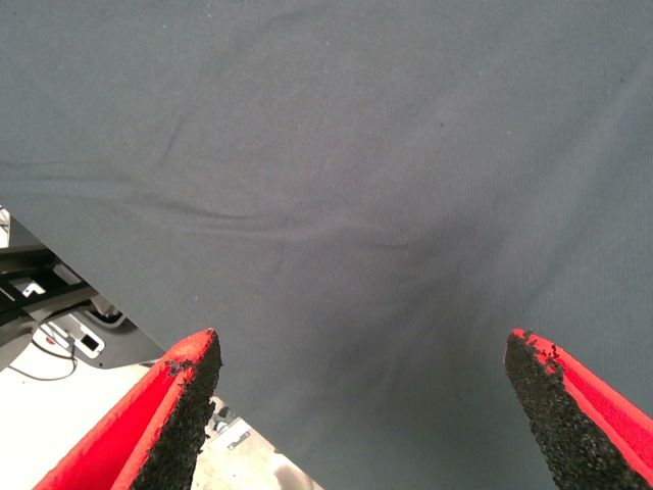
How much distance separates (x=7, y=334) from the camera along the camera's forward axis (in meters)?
0.451

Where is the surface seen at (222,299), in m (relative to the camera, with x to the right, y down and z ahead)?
(-0.057, 0.025, 0.212)

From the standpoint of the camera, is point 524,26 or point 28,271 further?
point 28,271

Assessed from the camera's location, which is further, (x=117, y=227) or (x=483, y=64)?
(x=117, y=227)

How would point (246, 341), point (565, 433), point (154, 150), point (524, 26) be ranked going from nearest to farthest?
point (565, 433), point (524, 26), point (154, 150), point (246, 341)

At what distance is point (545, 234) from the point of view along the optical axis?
0.604ft

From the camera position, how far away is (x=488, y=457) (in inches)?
8.57

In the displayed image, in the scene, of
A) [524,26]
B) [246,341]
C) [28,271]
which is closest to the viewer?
[524,26]

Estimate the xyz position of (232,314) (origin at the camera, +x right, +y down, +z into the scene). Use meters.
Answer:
(-0.053, 0.034, 0.214)

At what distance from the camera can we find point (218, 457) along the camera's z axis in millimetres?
1367

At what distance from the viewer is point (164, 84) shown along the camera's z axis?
186 millimetres

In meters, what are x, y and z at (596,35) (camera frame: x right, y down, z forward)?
(0.112, -0.091, 0.163)

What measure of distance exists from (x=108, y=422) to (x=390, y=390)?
0.172m

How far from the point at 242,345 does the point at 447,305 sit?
0.368 ft

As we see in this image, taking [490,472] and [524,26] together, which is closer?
[524,26]

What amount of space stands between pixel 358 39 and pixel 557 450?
16.7 centimetres

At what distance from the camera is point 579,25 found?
163 millimetres

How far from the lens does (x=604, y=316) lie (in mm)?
191

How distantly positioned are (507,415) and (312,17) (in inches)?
8.70

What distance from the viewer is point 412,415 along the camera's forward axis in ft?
0.711

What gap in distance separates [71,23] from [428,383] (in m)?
0.251

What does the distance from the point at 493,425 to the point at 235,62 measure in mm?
227

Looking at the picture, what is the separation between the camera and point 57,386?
4.586ft
